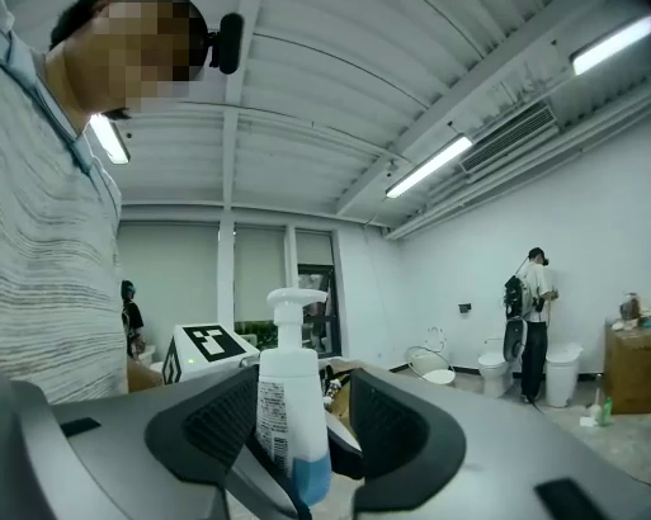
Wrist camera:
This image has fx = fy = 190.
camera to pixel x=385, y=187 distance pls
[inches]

Roughly 107.5 in from the viewpoint.

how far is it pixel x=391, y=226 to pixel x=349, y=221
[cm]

That's roughly 84.4 cm.

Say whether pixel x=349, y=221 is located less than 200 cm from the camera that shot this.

no

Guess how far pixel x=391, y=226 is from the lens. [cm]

Somewhere near 361.7 cm.

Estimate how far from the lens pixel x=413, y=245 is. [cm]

Around 363.0 cm.

